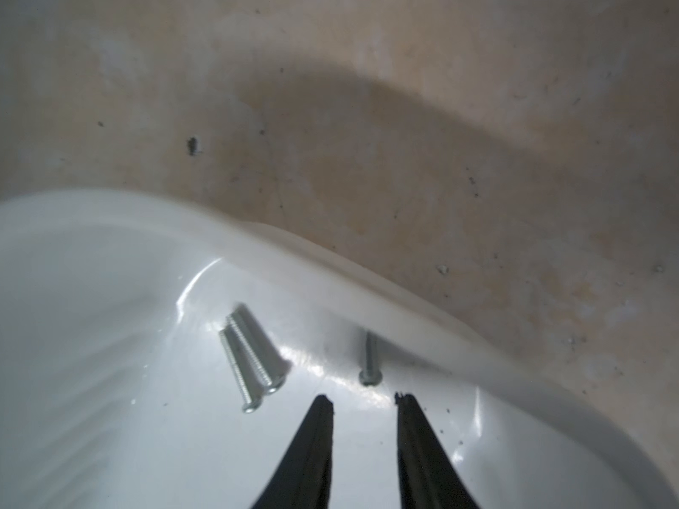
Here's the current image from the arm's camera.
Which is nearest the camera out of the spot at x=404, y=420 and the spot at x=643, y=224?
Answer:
the spot at x=404, y=420
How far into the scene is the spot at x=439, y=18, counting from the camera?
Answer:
about 97 millimeters
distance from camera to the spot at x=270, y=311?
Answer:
about 116 millimeters
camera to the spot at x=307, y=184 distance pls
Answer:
about 108 millimeters
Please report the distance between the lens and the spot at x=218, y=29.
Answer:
about 102 millimeters
